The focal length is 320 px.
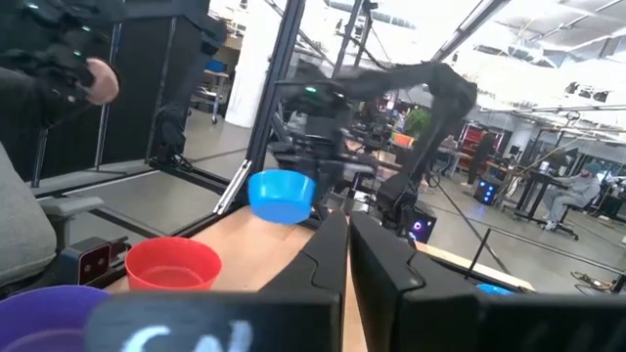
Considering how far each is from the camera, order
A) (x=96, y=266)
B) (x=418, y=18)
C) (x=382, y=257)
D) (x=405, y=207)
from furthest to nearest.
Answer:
(x=418, y=18) → (x=405, y=207) → (x=96, y=266) → (x=382, y=257)

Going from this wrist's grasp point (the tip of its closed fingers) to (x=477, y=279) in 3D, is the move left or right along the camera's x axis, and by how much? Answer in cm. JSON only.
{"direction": "right", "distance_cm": 38.1}

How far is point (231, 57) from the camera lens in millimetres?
4428

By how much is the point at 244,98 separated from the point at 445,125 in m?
4.140

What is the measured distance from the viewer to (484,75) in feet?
14.138

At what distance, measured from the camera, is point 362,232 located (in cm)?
8.6

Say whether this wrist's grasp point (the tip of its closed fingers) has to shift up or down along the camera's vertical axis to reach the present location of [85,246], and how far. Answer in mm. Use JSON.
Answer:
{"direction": "down", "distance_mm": 69}

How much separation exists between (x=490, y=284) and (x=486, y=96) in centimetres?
433.0

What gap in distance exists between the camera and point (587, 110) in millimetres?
4105

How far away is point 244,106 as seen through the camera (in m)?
4.508

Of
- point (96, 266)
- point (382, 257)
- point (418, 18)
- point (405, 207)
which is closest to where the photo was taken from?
point (382, 257)

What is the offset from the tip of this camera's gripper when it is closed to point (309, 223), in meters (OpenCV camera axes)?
(-0.017, 0.100, 0.693)

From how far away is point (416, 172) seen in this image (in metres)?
0.681

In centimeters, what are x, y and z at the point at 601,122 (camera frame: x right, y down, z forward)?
(375.2, -69.5, 409.0)

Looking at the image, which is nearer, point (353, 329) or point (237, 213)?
point (353, 329)

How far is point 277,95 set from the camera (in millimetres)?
783

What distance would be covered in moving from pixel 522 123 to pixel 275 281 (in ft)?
17.018

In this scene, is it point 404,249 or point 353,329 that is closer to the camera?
point 404,249

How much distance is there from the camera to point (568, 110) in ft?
13.623

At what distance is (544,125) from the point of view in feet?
13.946

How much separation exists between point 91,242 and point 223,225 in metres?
0.303

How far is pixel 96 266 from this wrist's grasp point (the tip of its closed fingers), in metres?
0.421

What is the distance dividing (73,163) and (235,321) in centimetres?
312.1

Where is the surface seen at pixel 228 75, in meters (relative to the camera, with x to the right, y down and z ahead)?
(-1.184, -1.418, 4.475)

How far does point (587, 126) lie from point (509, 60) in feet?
4.381

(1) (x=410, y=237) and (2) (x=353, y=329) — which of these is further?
(1) (x=410, y=237)

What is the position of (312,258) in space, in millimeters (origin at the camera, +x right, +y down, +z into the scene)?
(0, 18, 70)
